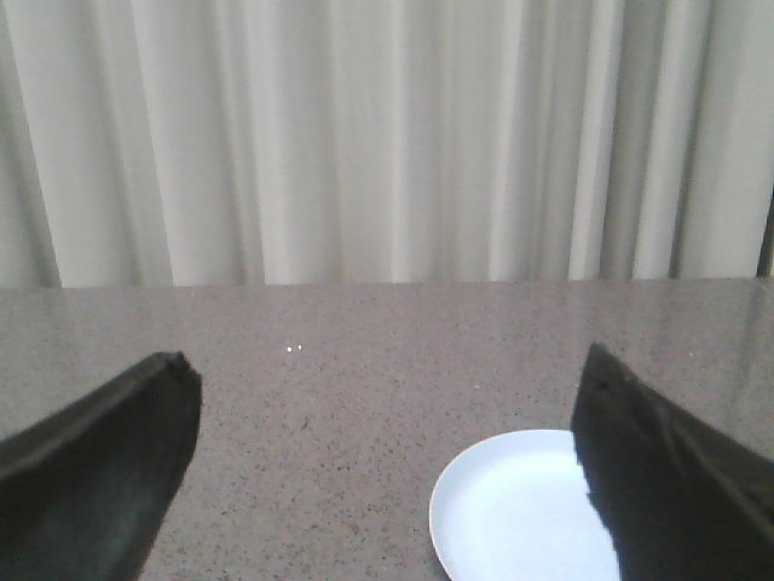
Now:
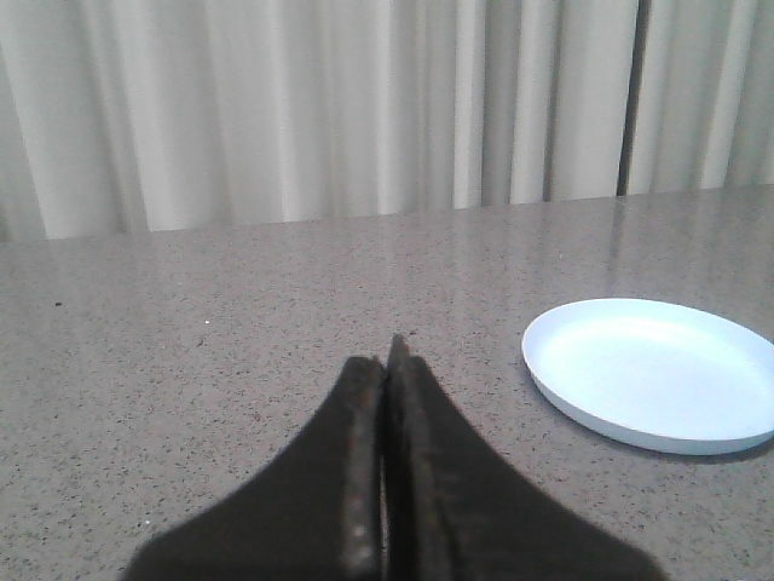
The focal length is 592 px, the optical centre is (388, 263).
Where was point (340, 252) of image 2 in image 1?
[447, 325]
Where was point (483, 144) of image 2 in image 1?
[606, 214]
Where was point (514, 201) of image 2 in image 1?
[637, 275]
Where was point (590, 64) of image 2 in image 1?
[735, 135]
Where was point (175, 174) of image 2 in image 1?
[293, 232]
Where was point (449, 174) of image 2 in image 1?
[566, 243]
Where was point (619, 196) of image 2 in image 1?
[761, 278]
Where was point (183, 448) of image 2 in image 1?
[281, 556]
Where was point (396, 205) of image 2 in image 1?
[507, 271]
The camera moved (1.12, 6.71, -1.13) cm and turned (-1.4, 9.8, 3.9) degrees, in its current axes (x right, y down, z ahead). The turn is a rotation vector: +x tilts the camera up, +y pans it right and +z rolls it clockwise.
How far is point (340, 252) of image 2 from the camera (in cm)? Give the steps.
Match in image 1: (447, 325)
Lens distortion: small
Without the rotation = (447, 325) rotated by (1.4, -9.8, -3.9) degrees = (349, 310)
Disparity in y = 310 − 252 = 58 px
Pixels from centre = 310 − 263 = 47 px
Depth = (focal length × move down − pixels from centre × move ahead) ÷ disparity = (592 × 6.71 − 47 × (-1.13)) ÷ 58 = (3972.32 − (-53.11)) ÷ 58 = 4025.43 ÷ 58 = 69.4 cm
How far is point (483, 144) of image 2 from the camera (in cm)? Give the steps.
Match in image 1: (606, 214)
Lens distortion: small
Without the rotation = (606, 214) rotated by (1.4, -9.8, -3.9) degrees = (493, 191)
Disparity in y = 191 − 144 = 47 px
Pixels from centre = 191 − 263 = -72 px
Depth = (focal length × move down − pixels from centre × move ahead) ÷ disparity = (592 × 6.71 − (-72) × (-1.13)) ÷ 47 = (3972.32 − 81.36) ÷ 47 = 3890.96 ÷ 47 = 82.8 cm
